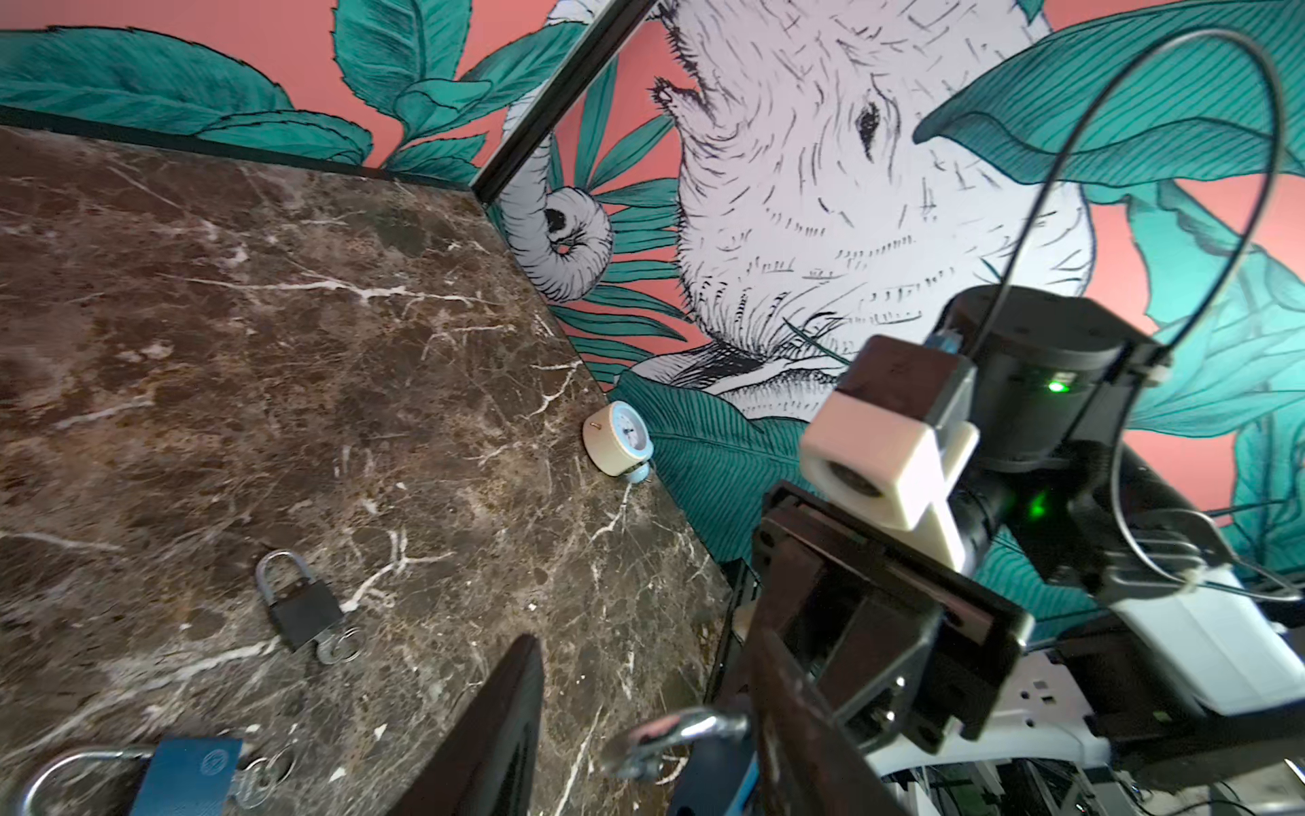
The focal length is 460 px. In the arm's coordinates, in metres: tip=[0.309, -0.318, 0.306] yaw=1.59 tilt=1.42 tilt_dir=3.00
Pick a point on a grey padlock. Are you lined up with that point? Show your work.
Grey padlock: at (306, 613)
Where the gripper would land if lowered straight down: below the image
Error right in the image ≈ -0.011 m
Error up in the image ≈ 0.104 m
Image right, in the arm's axes = (cos(yaw), sin(yaw)) = (cos(1.59), sin(1.59)) = (-0.019, 1.000)
Image up, in the arm's axes = (-sin(yaw), cos(yaw)) = (-1.000, -0.019)
Move = error right * image right + error up * image up = -0.011 * (-0.019, 1.000) + 0.104 * (-1.000, -0.019) = (-0.104, -0.013) m
New position = tip + move = (0.309, -0.318) + (-0.104, -0.013) = (0.205, -0.331) m
Distance to move = sqrt((-0.104)^2 + (-0.013)^2) = 0.105 m
Lined up (within 0.02 m)? 0.105 >= 0.02, so no
